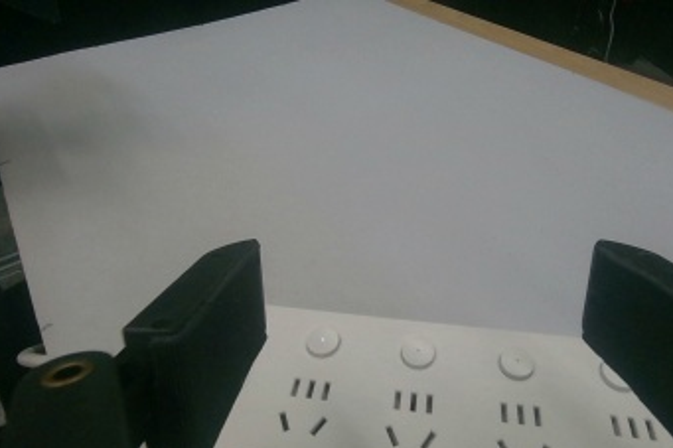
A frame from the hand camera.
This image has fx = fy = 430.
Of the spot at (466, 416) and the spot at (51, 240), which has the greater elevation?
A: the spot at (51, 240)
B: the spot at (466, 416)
B
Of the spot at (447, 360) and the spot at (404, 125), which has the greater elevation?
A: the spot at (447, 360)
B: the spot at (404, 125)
A
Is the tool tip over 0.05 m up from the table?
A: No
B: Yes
B
